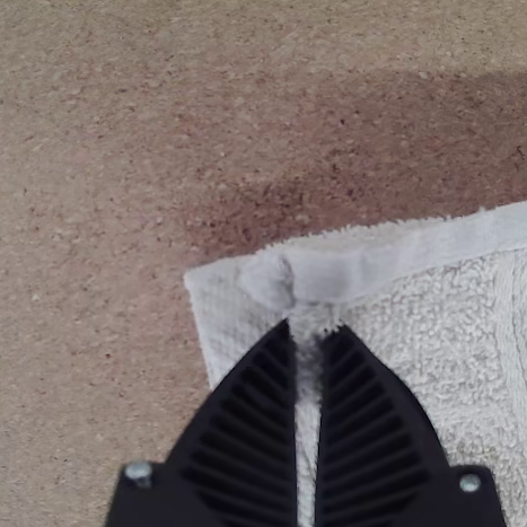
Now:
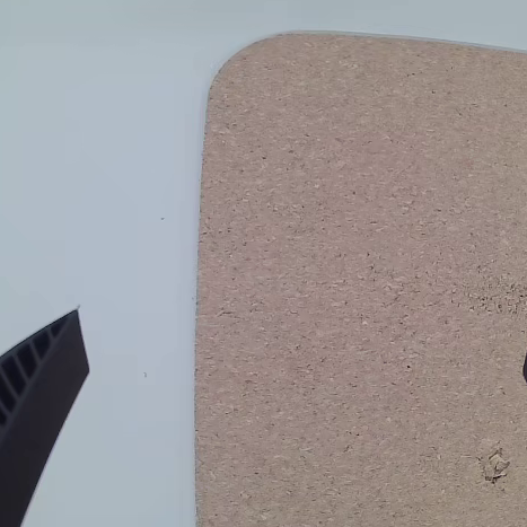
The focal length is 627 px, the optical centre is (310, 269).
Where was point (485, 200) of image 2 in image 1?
[202, 54]
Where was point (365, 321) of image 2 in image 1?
[35, 294]
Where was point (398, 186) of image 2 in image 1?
[60, 73]
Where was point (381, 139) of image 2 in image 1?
[37, 10]
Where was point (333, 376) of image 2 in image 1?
[14, 381]
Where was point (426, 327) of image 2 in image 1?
[123, 289]
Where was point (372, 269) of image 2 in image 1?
[34, 212]
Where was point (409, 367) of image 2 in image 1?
[110, 356]
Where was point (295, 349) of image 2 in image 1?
out of view
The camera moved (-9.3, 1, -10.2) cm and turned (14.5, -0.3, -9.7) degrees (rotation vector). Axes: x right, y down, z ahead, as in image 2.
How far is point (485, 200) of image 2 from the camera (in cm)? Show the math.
In image 1: (202, 54)
Lens distortion: too large to triangulate
Depth by eye ≈ 25.3 cm
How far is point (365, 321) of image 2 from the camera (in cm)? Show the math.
In image 1: (35, 294)
Lens distortion: too large to triangulate
Depth by eye ≈ 24.2 cm
